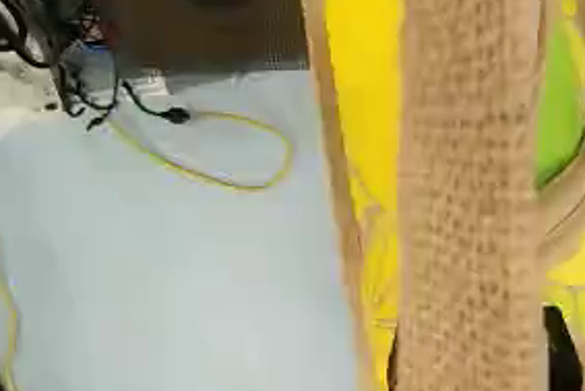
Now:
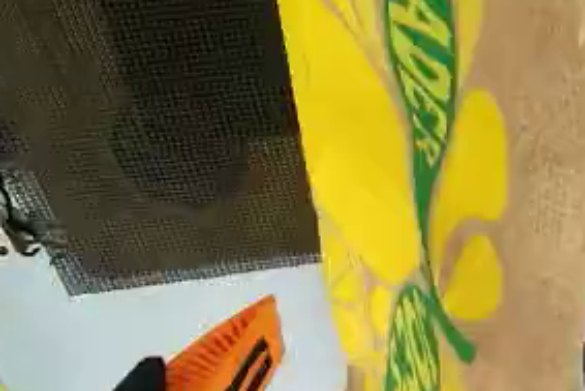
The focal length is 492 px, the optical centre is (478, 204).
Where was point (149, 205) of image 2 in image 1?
[184, 3]
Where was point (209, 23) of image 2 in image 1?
out of view
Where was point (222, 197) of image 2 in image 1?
[237, 0]
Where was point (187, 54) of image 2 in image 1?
out of view
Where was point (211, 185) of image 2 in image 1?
out of view
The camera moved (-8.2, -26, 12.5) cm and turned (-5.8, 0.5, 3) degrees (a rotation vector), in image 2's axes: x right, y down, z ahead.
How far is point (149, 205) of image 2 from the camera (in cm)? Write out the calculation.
In image 1: (184, 3)
Lens distortion: small
Without the rotation = (184, 3) rotated by (5.8, -0.5, -3) degrees = (152, -42)
Shift in y = -42 − 205 = -247 px
Pixels from centre = -42 − 204 = -246 px
Depth = (focal length × move down − pixels from centre × move ahead) ÷ shift = (492 × (-26) − (-246) × 12.5) ÷ (-247) = (-12792 − (-3075)) ÷ (-247) = -9717 ÷ (-247) = 39.3 cm
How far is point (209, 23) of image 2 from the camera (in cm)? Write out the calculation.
In image 1: out of view, so can't triangulate
Estimated depth ≈ 33.9 cm
